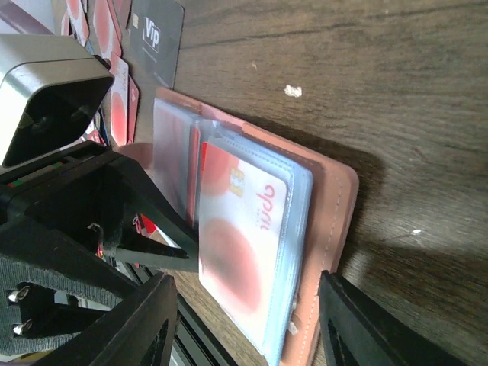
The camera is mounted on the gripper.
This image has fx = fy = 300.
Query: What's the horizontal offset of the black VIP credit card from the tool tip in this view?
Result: left 60 mm
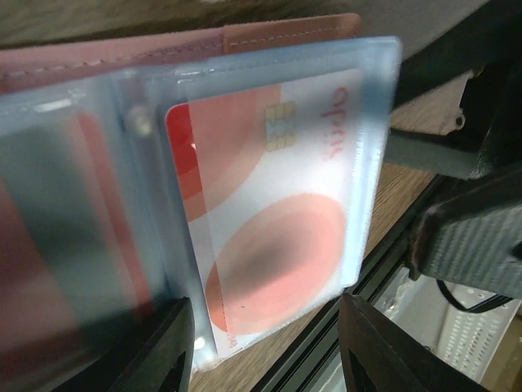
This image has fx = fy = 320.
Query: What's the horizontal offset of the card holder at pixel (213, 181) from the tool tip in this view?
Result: left 13 mm
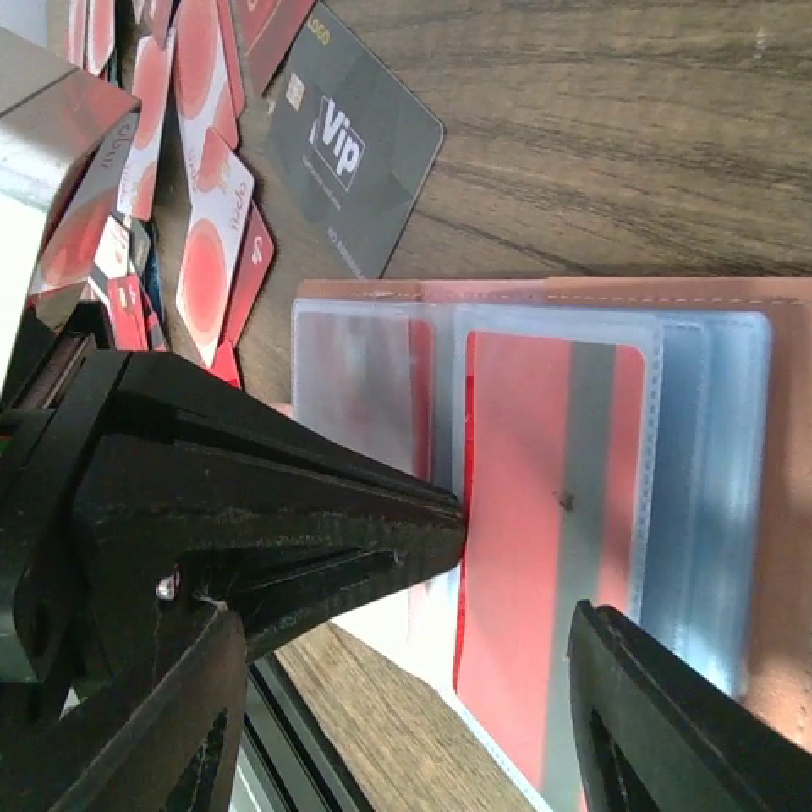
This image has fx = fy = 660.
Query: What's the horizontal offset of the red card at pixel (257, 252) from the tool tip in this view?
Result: left 54 mm
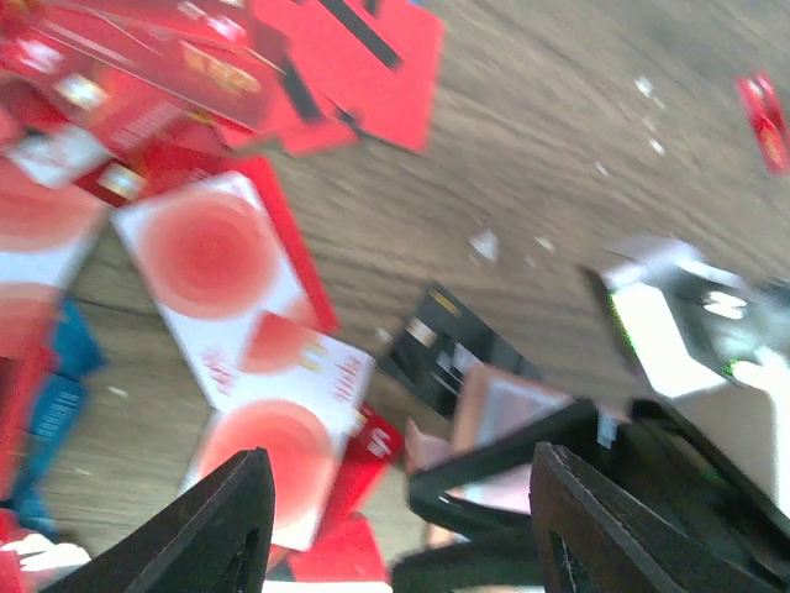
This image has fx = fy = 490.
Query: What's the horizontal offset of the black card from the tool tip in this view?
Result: right 20 mm
